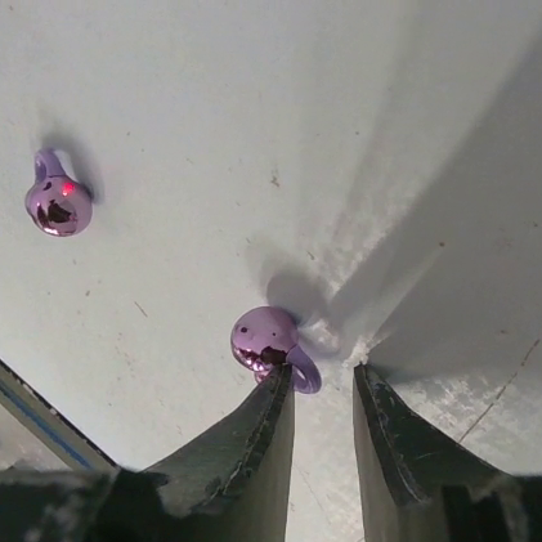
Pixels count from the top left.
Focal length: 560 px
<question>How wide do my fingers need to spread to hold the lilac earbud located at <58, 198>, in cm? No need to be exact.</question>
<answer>~2 centimeters.</answer>
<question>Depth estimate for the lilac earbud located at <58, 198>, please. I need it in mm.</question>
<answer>~169 millimeters.</answer>
